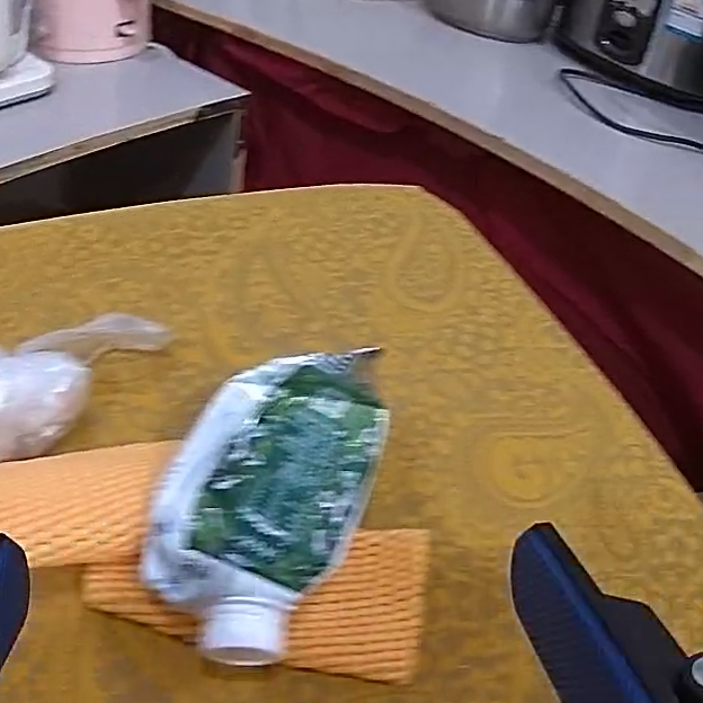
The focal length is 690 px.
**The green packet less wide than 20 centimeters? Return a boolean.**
true

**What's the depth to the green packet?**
The depth of the green packet is 25.9 centimeters.

